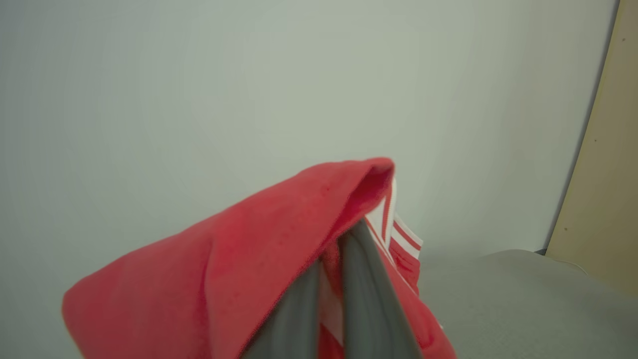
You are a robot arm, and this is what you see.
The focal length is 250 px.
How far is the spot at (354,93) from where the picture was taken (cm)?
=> About 62.9 cm.
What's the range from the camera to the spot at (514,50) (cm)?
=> About 75.9 cm.
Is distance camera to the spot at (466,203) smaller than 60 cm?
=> No.
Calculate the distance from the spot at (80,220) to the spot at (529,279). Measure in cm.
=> About 107.0 cm.
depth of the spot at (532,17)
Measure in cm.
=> About 72.9 cm.
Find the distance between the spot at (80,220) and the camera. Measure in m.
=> About 0.518 m.
